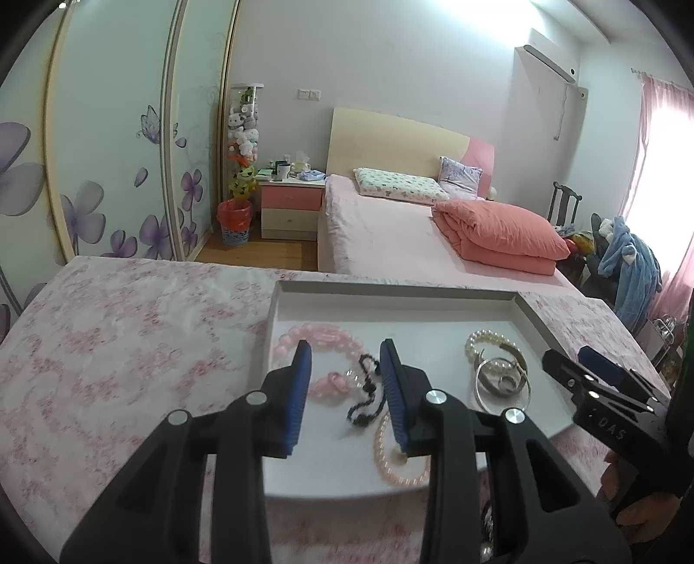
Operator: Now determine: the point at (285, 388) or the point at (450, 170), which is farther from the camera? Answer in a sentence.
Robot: The point at (450, 170) sits farther back.
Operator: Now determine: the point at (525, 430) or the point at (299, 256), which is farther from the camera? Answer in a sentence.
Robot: The point at (299, 256) sits farther back.
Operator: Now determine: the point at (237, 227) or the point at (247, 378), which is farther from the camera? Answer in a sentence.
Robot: The point at (237, 227) sits farther back.
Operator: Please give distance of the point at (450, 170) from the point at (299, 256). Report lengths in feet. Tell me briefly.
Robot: ~4.5 ft
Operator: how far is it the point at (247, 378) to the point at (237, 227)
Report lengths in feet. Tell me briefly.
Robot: Roughly 5.7 ft.
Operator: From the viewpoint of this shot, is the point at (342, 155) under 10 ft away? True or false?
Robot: true
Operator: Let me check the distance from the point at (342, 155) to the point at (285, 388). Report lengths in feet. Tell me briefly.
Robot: 6.8 ft
